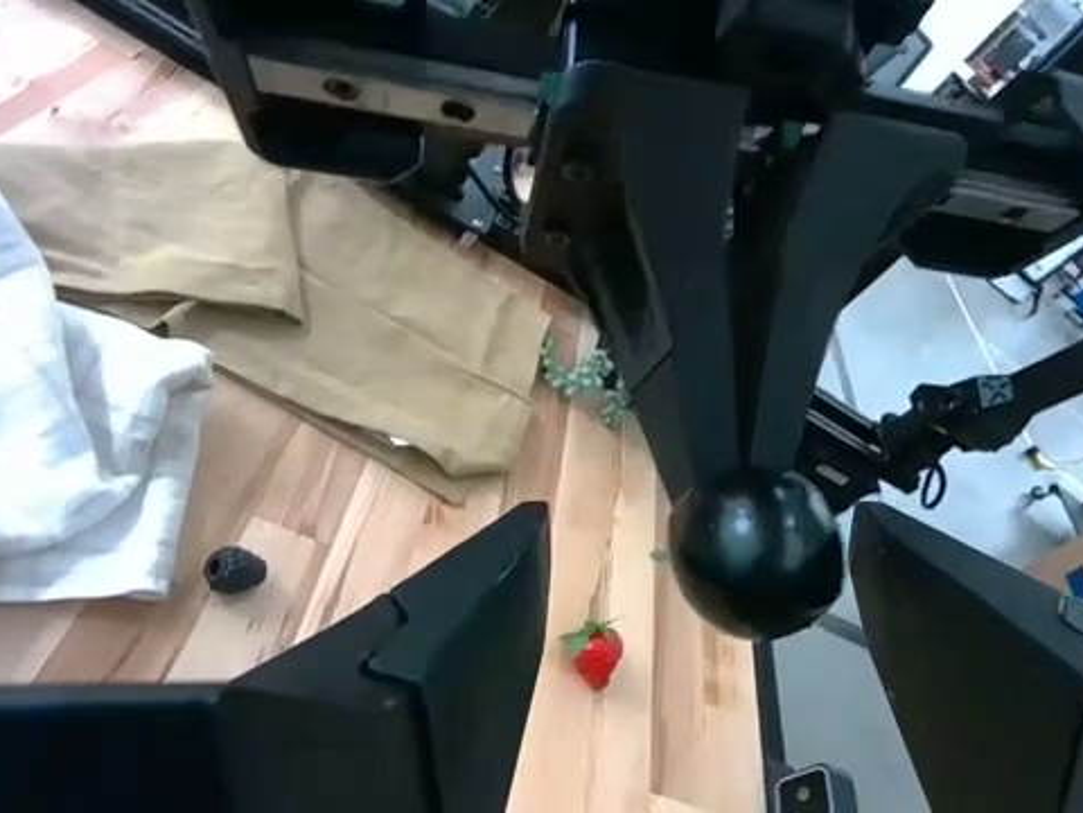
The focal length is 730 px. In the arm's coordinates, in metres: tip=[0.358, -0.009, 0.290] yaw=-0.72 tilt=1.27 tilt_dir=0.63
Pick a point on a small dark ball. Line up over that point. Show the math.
Small dark ball: pixel (756, 545)
Going straight down, the gripper lands at: (715, 540)
Gap right in the image ≈ 0.000 m
Gap up in the image ≈ -0.007 m
Image right, in the arm's axes = (cos(yaw), sin(yaw)) = (cos(-0.72), sin(-0.72)) = (0.752, -0.659)
Image up, in the arm's axes = (-sin(yaw), cos(yaw)) = (0.659, 0.752)
Move = gap right × image right + gap up × image up = 0.000 × (0.752, -0.659) + (-0.007) × (0.659, 0.752) = (-0.005, -0.005) m
Goal = tip + move = (0.358, -0.009) + (-0.005, -0.005) = (0.353, -0.014) m
Length of the move = √((-0.005)² + (-0.005)²) = 0.007 m
Lined up before the move (within 0.02 m)? 0.007 < 0.02, so yes
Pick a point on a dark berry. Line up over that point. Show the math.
Dark berry: pixel (233, 567)
Going straight down, the gripper lands at: (715, 540)
Gap right in the image ≈ -0.055 m
Gap up in the image ≈ 0.145 m (as if seen from straight overhead; perspective puts the point's pixel below the landing spot)
Image right, in the arm's axes = (cos(yaw), sin(yaw)) = (cos(-0.72), sin(-0.72)) = (0.752, -0.659)
Image up, in the arm's axes = (-sin(yaw), cos(yaw)) = (0.659, 0.752)
Move = gap right × image right + gap up × image up = -0.055 × (0.752, -0.659) + 0.145 × (0.659, 0.752) = (0.054, 0.145) m
Goal = tip + move = (0.358, -0.009) + (0.054, 0.145) = (0.412, 0.136) m
Length of the move = √(0.054² + 0.145²) = 0.155 m
Lined up before the move (within 0.02 m)? 0.155 ≥ 0.02, so no
